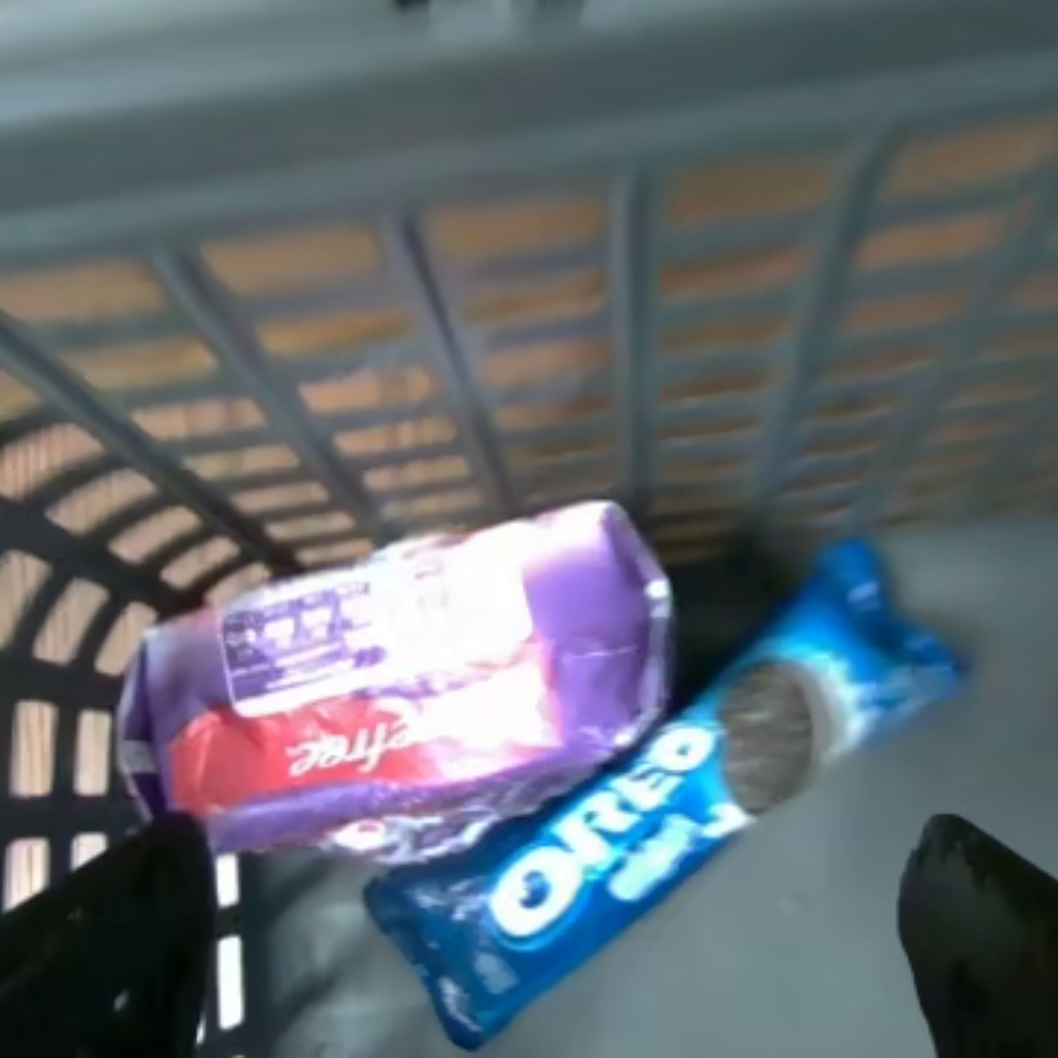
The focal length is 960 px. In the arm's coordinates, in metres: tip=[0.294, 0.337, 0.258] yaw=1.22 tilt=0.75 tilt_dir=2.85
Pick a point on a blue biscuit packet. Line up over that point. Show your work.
Blue biscuit packet: pixel (680, 794)
Going straight down, the gripper lands at: (582, 834)
Offset right in the image: about 0.030 m
Offset up in the image: about 0.012 m
Image right, in the arm's axes = (cos(yaw), sin(yaw)) = (cos(1.22), sin(1.22)) = (0.344, 0.939)
Image up, in the arm's axes = (-sin(yaw), cos(yaw)) = (-0.939, 0.344)
Move = offset right * image right + offset up * image up = 0.030 * (0.344, 0.939) + 0.012 * (-0.939, 0.344) = (-0.001, 0.032) m
Goal = tip + move = (0.294, 0.337) + (-0.001, 0.032) = (0.293, 0.369) m
Distance to move = sqrt((-0.001)^2 + 0.032^2) = 0.032 m
Lined up before moving (within 0.02 m)? 0.032 >= 0.02, so no
